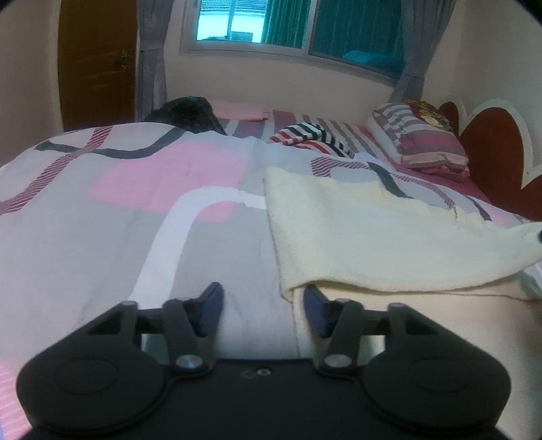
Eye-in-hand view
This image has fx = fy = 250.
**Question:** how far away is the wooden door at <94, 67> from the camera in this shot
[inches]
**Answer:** around 51.9 inches

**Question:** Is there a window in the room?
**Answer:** Yes, there is a window in the wall behind the bed.

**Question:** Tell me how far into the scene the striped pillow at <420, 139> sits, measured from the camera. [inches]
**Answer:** around 43.8 inches

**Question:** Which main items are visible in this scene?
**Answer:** Bed, cream garment, pillows, curtains, window, door

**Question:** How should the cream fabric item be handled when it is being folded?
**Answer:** It should be grasped gently by its edges and moved slowly so that the fabric is not stretched or creased.

